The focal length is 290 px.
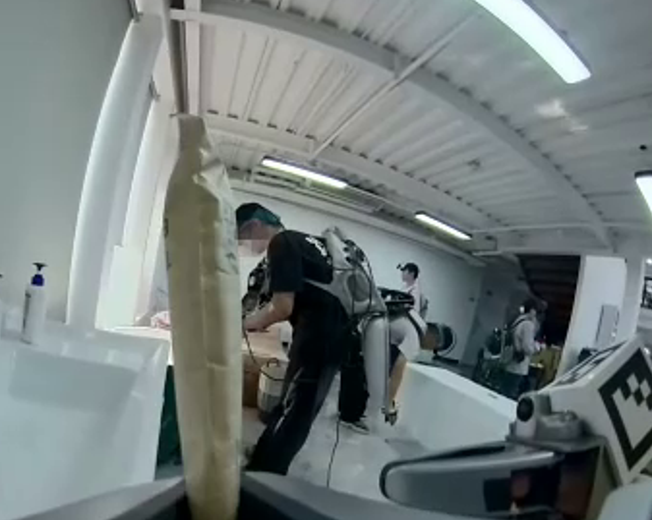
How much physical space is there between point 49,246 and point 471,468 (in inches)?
58.33

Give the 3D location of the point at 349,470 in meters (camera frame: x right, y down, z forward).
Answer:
(0.258, 1.394, 1.732)

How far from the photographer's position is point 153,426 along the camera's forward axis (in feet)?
0.986

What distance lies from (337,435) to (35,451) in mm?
2276

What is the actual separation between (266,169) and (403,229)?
2.257 metres

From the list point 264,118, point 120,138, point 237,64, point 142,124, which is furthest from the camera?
point 264,118

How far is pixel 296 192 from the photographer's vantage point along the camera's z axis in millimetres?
4519

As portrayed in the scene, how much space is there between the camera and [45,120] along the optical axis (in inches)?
29.50

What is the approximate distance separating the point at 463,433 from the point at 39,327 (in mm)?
2858

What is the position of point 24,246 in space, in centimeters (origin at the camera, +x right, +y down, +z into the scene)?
(-106.1, -12.3, 70.2)

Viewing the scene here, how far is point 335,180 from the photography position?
4.116 meters

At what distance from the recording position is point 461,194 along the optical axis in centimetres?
456.7

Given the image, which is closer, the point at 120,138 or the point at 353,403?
the point at 120,138

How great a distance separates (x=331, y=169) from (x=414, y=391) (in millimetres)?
2989

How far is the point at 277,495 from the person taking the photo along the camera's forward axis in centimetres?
7.0

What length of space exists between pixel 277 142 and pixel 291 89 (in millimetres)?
851

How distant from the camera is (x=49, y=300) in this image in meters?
0.930

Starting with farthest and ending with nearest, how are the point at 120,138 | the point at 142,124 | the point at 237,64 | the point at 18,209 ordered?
the point at 237,64, the point at 142,124, the point at 120,138, the point at 18,209

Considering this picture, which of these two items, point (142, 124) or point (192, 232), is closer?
point (192, 232)

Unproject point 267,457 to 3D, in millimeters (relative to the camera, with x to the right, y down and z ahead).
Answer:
(-231, 989, 1247)

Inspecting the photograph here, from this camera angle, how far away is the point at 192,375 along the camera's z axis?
0.077 metres

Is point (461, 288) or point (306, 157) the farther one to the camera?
point (461, 288)

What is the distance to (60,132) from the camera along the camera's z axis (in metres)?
0.883
